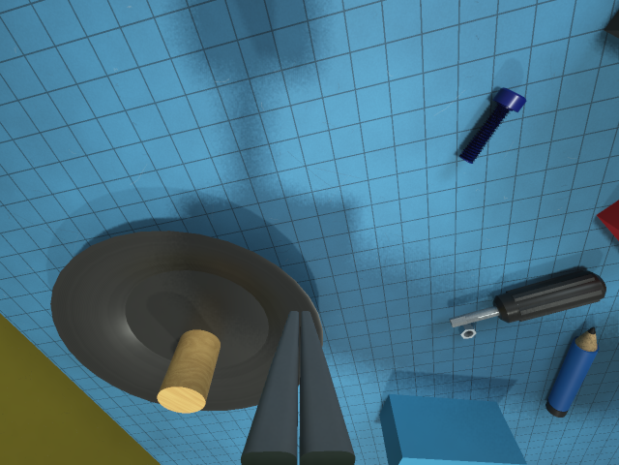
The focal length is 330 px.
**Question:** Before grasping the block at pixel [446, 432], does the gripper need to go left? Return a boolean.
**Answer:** False

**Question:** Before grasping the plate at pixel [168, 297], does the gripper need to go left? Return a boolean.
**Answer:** True

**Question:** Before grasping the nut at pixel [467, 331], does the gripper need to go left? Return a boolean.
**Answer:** False

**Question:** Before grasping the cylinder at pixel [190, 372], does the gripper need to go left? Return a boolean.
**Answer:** True

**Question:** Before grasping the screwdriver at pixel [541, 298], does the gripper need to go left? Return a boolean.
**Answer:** False

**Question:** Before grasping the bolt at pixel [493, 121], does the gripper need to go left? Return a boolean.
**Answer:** False

